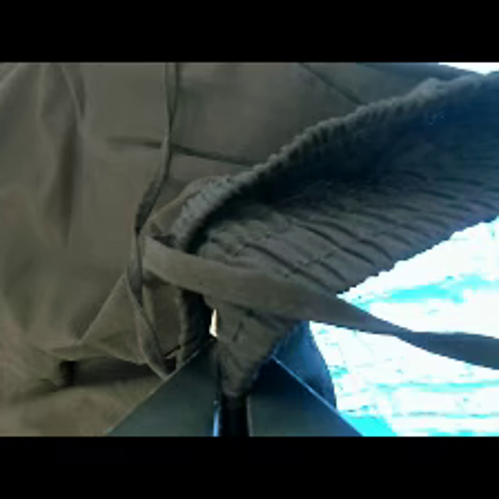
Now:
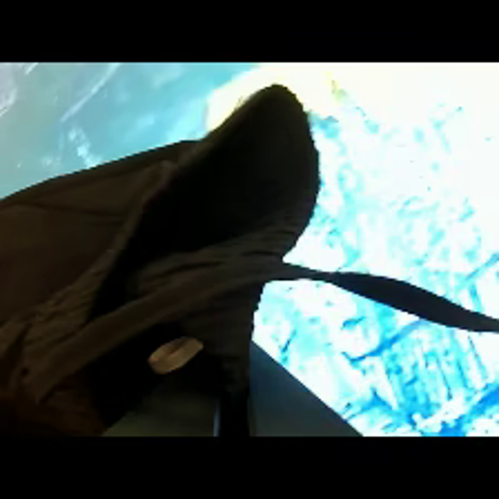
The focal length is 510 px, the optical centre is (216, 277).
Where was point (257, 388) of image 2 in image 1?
on the gripper
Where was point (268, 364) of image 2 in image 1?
on the gripper
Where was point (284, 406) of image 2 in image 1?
on the gripper
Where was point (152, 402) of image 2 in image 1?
on the gripper
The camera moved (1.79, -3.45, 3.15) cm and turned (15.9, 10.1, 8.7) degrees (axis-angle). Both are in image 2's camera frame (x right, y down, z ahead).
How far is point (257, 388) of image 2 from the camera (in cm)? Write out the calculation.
Same point in image 1: it moves with the camera, so can't triangulate
Depth by eye ≈ 12.5 cm
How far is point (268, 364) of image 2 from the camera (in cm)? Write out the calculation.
Same point in image 1: it moves with the camera, so can't triangulate
Depth by eye ≈ 13.8 cm
